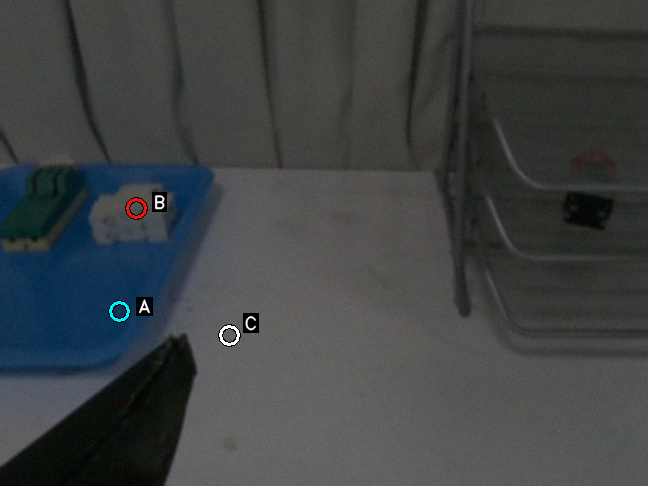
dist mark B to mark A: 0.123 meters
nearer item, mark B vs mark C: mark C
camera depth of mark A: 0.530 meters
